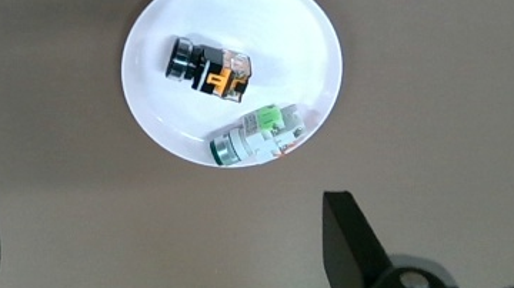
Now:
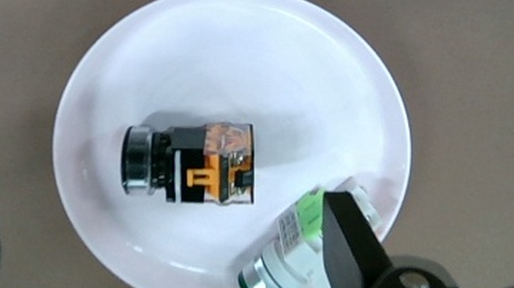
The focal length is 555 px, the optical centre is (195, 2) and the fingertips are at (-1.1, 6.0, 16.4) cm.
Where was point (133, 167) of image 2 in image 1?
[177, 63]
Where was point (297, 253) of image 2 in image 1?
[253, 137]
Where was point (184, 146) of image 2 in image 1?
[211, 59]
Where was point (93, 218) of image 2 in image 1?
[133, 87]
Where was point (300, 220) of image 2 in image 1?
[259, 120]
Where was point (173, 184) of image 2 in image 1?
[199, 79]
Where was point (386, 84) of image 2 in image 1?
[336, 57]
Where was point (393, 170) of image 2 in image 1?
[321, 106]
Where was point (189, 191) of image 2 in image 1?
[205, 85]
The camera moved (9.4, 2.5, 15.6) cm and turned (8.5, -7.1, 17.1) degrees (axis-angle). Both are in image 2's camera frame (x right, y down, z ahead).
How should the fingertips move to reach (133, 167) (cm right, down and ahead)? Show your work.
In image 1: (177, 63)
Lens distortion: small
Without the rotation = (177, 63) rotated by (-8.5, 7.1, -17.1) degrees = (277, 140)
Disparity in x = 277 − 133 = 144 px
Pixels from centre = 277 − 195 = 82 px
Depth = (focal length × move right − pixels from centre × move ahead) / disparity = (555 × 9.4 − 82 × 15.6) / 144 = (5217 − 1279.2) / 144 = 3937.8 / 144 = 27.3 cm
Right of the camera = (x − centre x) × depth / focal length = (133 − 195) × 27.3 / 555 = -3.0 cm
Down from the camera = (y − centre y) × depth / focal length = (167 − 2) × 27.3 / 555 = 8.1 cm
From the fingertips = (right, down, depth) − fingertips = (-3.0, 8.1, 27.3) − (-1.1, 6.0, 16.4) = (-1.9, 2.1, 10.9) cm
If I closed now, would that point be between the fingertips? no
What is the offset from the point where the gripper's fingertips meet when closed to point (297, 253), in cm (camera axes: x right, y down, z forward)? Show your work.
In image 1: (253, 137)
Lens distortion: small
Without the rotation = (253, 137) rotated by (-8.5, 7.1, -17.1) degrees = (380, 196)
Disparity in x = 380 − 297 = 83 px
Pixels from centre = 380 − 195 = 185 px
Depth = (focal length × move right − pixels from centre × move ahead) / disparity = (555 × 9.4 − 185 × 15.6) / 83 = (5217 − 2886) / 83 = 2331 / 83 = 28.1 cm
Right of the camera = (x − centre x) × depth / focal length = (297 − 195) × 28.1 / 555 = 5.2 cm
Down from the camera = (y − centre y) × depth / focal length = (253 − 2) × 28.1 / 555 = 12.7 cm
From the fingertips = (right, down, depth) − fingertips = (5.2, 12.7, 28.1) − (-1.1, 6.0, 16.4) = (6.3, 6.7, 11.7) cm
If I closed now, would that point be between the fingertips? no
